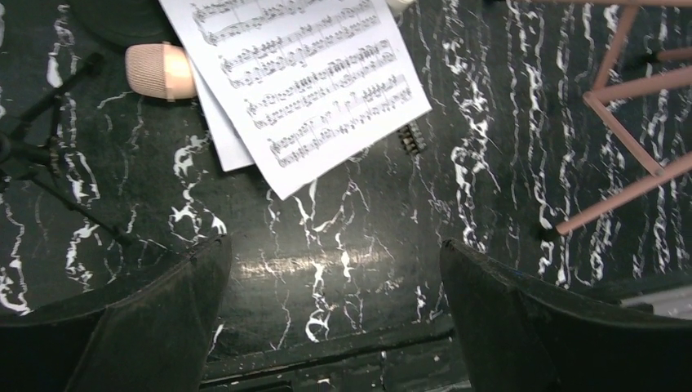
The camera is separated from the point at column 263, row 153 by 0.32 m.
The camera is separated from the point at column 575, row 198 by 0.52 m.
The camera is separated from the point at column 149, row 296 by 0.09 m.
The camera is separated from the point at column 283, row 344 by 0.38 m.
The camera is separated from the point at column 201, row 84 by 0.31 m.
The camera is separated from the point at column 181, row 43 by 0.32 m.
